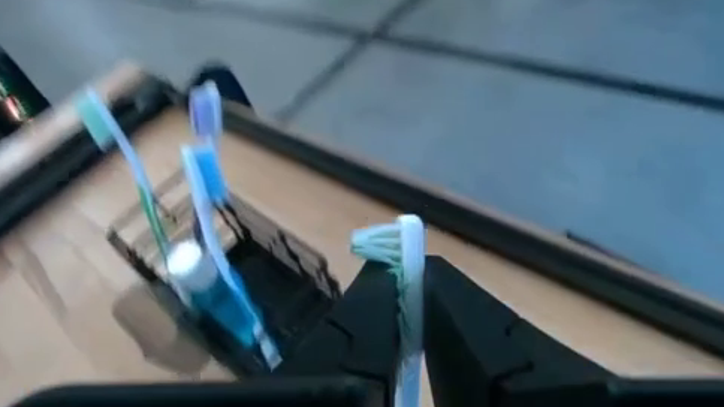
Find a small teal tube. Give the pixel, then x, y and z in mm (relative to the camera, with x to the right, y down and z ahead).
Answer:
(196, 277), at (-97, 43, 286)

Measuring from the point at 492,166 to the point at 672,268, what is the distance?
1.857 ft

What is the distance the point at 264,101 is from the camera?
208.5cm

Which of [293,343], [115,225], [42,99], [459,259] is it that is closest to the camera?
[293,343]

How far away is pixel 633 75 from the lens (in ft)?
5.34

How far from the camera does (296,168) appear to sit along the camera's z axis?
18.34 inches

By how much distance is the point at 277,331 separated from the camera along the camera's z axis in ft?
1.11

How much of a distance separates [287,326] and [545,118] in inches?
58.13

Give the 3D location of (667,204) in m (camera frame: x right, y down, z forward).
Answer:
(0.820, 0.002, 1.285)

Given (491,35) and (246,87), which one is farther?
(246,87)

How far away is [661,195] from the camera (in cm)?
130.5

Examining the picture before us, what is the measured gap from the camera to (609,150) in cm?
144.8

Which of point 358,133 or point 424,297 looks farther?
point 358,133

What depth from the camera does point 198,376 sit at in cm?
34.8

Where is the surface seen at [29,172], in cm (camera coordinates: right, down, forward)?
(-38.1, -3.5, 55.2)

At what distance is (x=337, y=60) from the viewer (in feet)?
7.04

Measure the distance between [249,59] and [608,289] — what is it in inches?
90.32

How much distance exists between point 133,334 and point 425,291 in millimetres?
363
